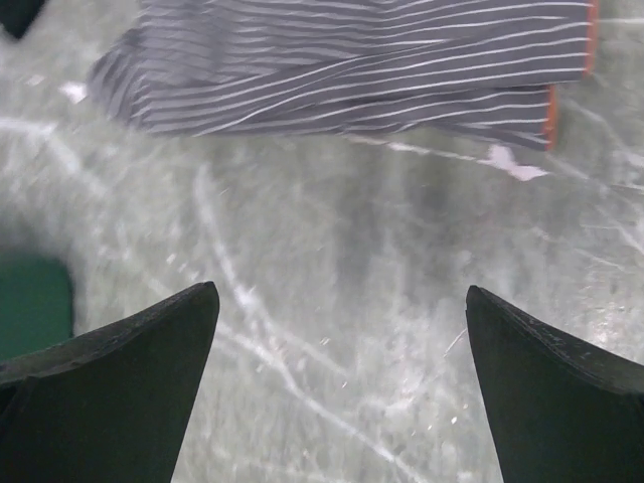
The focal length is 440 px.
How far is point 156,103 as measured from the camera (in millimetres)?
259

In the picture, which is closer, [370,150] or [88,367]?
[88,367]

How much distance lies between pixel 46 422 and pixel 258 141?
0.224 metres

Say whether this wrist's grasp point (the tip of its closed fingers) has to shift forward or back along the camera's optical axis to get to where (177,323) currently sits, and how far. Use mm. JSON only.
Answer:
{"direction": "back", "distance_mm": 29}

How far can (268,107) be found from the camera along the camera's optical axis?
24.3 centimetres

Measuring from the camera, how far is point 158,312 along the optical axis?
115 millimetres

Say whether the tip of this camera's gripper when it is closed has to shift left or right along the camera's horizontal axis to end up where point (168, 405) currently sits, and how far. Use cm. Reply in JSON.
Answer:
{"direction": "left", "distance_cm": 4.6}

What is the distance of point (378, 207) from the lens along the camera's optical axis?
0.835ft

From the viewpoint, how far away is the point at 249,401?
292mm

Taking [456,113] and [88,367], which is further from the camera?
[456,113]

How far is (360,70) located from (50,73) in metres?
0.240

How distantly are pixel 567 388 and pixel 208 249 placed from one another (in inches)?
9.85

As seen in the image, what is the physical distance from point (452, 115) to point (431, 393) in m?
0.158

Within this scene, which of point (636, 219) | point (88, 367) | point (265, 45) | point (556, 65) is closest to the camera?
point (88, 367)

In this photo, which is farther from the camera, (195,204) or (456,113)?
(195,204)

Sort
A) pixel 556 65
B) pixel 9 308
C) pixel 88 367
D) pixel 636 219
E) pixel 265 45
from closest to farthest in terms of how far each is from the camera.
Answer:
pixel 88 367 < pixel 556 65 < pixel 636 219 < pixel 265 45 < pixel 9 308

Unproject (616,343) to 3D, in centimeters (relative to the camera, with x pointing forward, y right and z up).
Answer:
(21.7, 15.7, -5.5)

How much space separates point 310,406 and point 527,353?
20.9 cm

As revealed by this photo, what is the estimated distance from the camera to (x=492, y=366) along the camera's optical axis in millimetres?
117

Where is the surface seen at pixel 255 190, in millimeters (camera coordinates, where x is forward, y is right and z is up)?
(280, -42, 32)

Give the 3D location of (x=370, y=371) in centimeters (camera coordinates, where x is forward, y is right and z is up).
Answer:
(26.3, 3.0, -8.0)

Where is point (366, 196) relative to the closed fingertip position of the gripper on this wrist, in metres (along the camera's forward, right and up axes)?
(0.107, 0.020, 0.045)

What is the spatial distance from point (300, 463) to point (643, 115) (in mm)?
284

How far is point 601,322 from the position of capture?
0.219m

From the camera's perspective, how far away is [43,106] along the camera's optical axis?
0.331m

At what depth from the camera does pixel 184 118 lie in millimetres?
259

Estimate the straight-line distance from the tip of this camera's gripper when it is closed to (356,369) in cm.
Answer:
13.2
